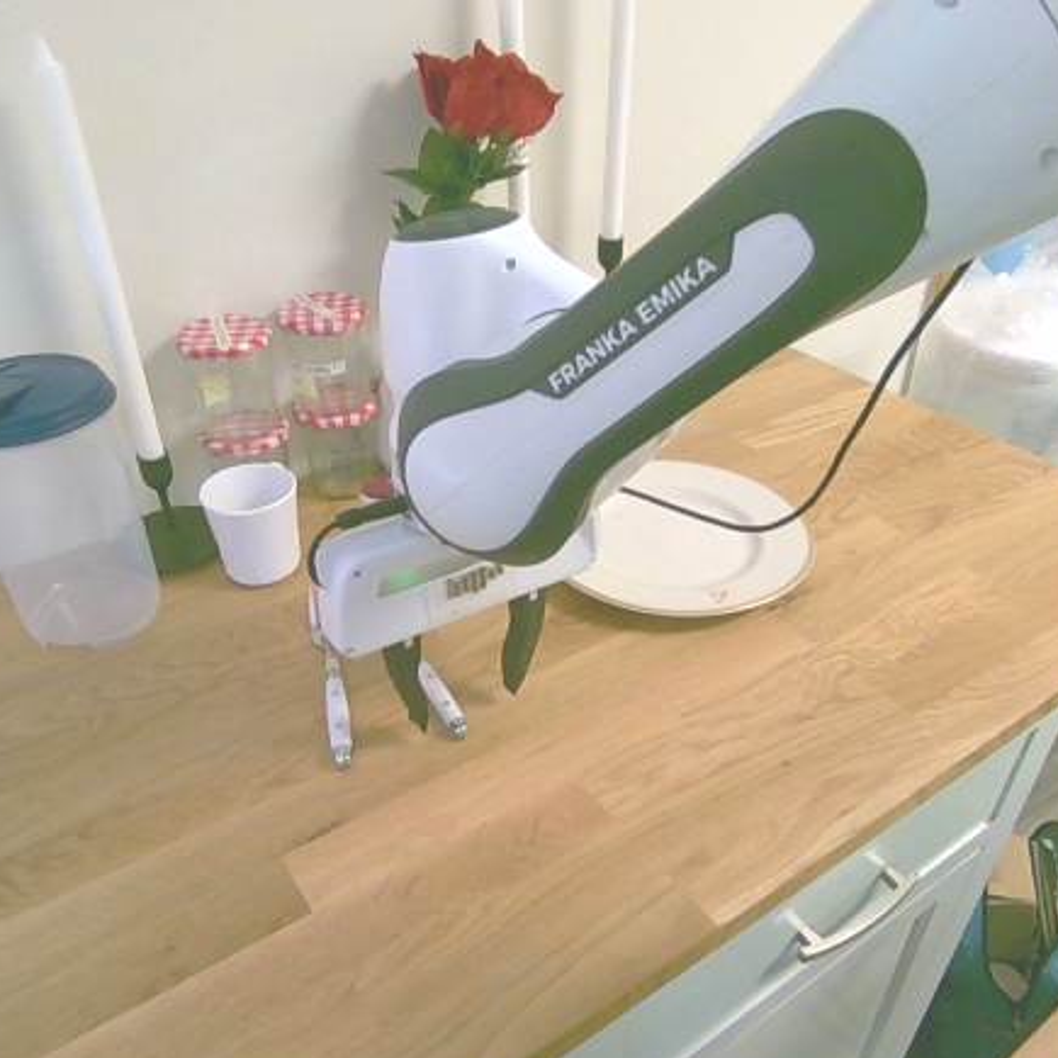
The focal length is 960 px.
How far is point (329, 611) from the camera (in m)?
0.58
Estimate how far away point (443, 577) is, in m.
0.61
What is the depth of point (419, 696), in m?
0.66
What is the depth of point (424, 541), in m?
0.58
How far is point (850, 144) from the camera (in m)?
0.31
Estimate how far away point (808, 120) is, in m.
0.32
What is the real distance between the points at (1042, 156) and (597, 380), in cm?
16.4
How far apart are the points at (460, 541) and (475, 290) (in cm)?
13.9
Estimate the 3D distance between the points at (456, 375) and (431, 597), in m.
0.22
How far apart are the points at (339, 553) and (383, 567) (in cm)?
2.8
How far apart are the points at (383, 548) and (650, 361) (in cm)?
25.2
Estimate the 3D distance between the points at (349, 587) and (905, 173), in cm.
36.9
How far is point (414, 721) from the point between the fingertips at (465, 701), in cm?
5.0
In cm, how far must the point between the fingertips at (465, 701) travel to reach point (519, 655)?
5.4
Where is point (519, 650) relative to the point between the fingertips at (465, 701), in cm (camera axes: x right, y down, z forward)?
3.9, -3.9, -1.3
